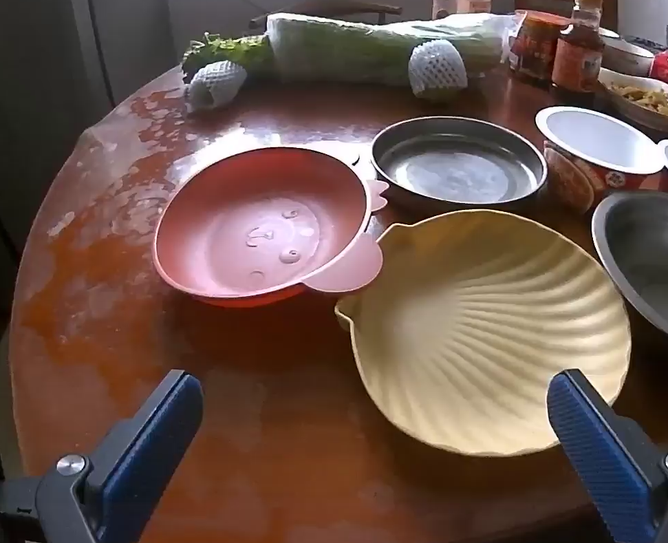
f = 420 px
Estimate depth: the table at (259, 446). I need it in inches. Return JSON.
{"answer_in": 7}
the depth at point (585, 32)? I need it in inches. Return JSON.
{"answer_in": 15}
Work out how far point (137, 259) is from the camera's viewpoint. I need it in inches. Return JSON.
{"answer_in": 11}
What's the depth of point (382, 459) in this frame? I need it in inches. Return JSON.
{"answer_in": 7}
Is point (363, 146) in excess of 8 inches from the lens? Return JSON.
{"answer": true}
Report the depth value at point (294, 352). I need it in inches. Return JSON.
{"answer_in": 8}
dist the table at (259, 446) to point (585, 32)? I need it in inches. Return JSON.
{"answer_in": 21}
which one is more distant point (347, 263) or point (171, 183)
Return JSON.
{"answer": "point (171, 183)"}
